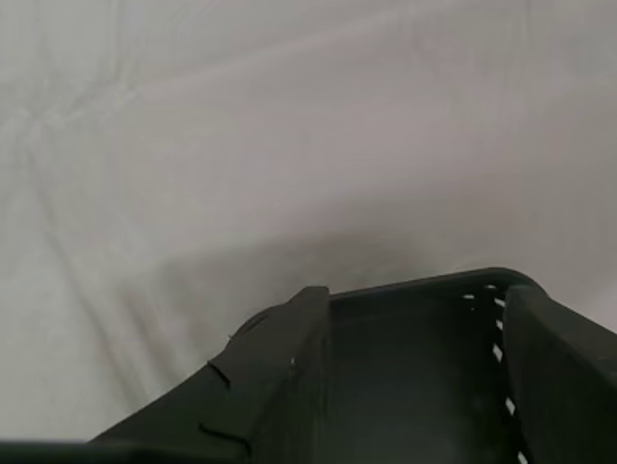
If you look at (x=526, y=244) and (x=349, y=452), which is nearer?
(x=349, y=452)

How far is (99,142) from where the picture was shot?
27.3cm

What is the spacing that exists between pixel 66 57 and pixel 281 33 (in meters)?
0.099

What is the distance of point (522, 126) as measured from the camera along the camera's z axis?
30.9 centimetres

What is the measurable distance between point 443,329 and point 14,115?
208mm

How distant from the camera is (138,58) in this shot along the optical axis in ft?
0.935

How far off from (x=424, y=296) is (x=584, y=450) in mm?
197

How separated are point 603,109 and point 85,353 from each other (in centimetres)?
28.1

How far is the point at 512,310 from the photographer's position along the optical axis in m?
0.097

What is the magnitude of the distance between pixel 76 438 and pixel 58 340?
0.038 metres

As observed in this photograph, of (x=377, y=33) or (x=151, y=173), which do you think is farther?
(x=377, y=33)

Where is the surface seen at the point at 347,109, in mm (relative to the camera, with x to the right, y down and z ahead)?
(19, -60, 297)

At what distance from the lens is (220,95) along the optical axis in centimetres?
28.8

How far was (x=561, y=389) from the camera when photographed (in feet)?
0.259

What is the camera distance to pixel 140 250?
10.44 inches

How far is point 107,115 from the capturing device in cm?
27.6

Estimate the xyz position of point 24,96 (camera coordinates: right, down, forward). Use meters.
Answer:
(-0.122, -0.058, 0.272)

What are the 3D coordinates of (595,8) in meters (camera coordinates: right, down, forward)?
(0.164, -0.127, 0.334)

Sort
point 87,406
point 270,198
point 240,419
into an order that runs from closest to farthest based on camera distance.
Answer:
point 240,419
point 87,406
point 270,198

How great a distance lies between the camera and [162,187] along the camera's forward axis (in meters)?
0.273

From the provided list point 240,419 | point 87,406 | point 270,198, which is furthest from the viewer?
point 270,198

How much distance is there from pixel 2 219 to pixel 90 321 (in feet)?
0.181
